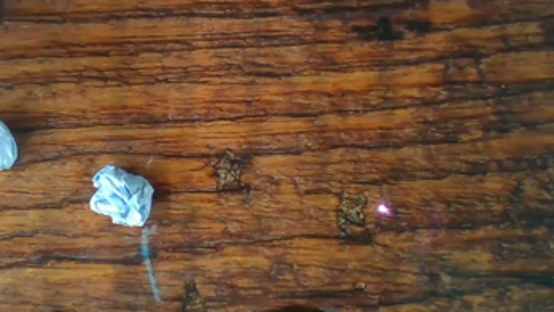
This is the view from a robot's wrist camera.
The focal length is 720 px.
Query: Estimate the distance between the camera and the surface at x=271, y=223.
[A] 24 inches
[B] 50 inches
[C] 17 inches
[D] 35 inches
Result: C
Query: Estimate the distance between the camera and the surface at x=258, y=250.
[A] 26 inches
[B] 17 inches
Result: B
Query: Estimate the distance between the camera and the surface at x=502, y=5.
[A] 8 inches
[B] 36 inches
[C] 17 inches
[D] 4 inches
Result: C
Query: Estimate the distance between the camera and the surface at x=279, y=83.
[A] 68 inches
[B] 17 inches
[C] 43 inches
[D] 27 inches
Result: B
Query: Estimate the distance between the camera and the surface at x=386, y=64.
[A] 9 inches
[B] 17 inches
[C] 5 inches
Result: B
Query: Estimate the distance between the camera and the surface at x=19, y=174.
[A] 11 inches
[B] 16 inches
Result: B
Query: Is the separation between the surface at x=183, y=260 and the camera under 8 inches?
[A] Yes
[B] No
Result: B
Query: Say how far the surface at x=502, y=5 is from the surface at x=279, y=83.
[A] 11 inches
[B] 23 inches
[C] 5 inches
Result: C
